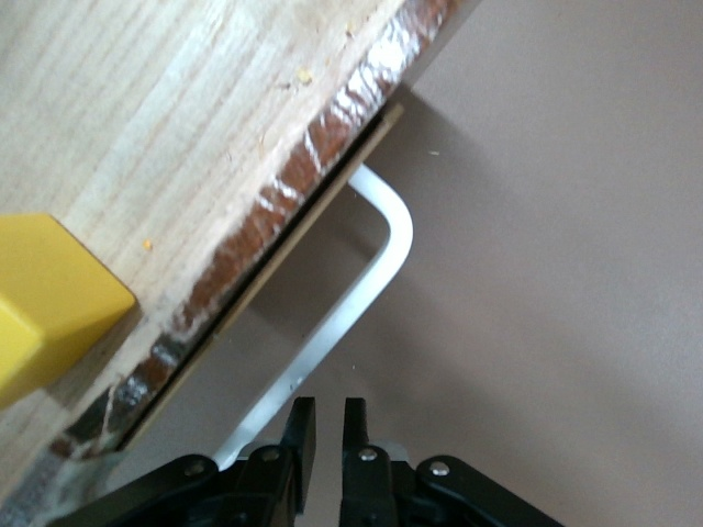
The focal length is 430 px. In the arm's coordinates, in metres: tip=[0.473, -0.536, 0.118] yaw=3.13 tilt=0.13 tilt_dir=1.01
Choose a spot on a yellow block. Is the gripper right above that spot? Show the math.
Yellow block: pixel (62, 299)
Spot straight below the gripper: (351, 323)
Error right in the image ~ -0.083 m
Error up in the image ~ 0.058 m
Image right, in the arm's axes = (cos(yaw), sin(yaw)) = (cos(3.13), sin(3.13)) = (-1.000, 0.012)
Image up, in the arm's axes = (-sin(yaw), cos(yaw)) = (-0.012, -1.000)
Move = error right * image right + error up * image up = -0.083 * (-1.000, 0.012) + 0.058 * (-0.012, -1.000) = (0.082, -0.059) m
Goal = tip + move = (0.473, -0.536) + (0.082, -0.059) = (0.555, -0.595) m
Length of the move = sqrt(0.082**2 + (-0.059)**2) = 0.101 m
Lined up (within 0.02 m)? 0.101 >= 0.02, so no
